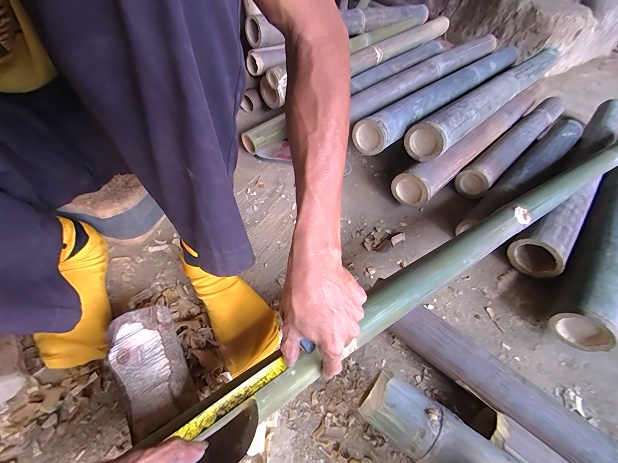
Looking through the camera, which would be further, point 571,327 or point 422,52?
point 422,52

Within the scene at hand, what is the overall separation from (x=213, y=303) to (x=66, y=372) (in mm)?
206

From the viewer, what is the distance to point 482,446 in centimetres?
27.4

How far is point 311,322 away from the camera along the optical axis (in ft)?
0.807

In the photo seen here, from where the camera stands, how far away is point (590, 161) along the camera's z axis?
0.516 meters

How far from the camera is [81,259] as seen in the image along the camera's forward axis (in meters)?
0.381

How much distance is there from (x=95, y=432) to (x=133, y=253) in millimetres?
255

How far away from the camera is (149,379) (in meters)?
0.309

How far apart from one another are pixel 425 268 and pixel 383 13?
3.765 feet

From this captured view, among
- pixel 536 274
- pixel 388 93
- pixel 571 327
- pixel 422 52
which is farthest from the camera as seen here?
pixel 422 52

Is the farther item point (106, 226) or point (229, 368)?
point (106, 226)

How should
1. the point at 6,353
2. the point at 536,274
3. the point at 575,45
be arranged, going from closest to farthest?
the point at 6,353 → the point at 536,274 → the point at 575,45

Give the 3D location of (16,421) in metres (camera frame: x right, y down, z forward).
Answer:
(-0.346, 0.225, 0.322)

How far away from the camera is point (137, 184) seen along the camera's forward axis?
0.433 metres

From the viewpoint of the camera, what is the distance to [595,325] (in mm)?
371

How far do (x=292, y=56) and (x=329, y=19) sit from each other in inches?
1.81

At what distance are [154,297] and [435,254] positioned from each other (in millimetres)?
433

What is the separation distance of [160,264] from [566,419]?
0.598 meters

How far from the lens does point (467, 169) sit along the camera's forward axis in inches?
23.16

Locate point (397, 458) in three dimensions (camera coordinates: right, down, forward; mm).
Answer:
(110, 282, 337)

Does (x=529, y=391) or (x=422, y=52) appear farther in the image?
(x=422, y=52)

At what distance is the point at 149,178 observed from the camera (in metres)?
0.241

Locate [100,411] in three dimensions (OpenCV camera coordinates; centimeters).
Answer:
(-25.9, 22.4, 33.9)
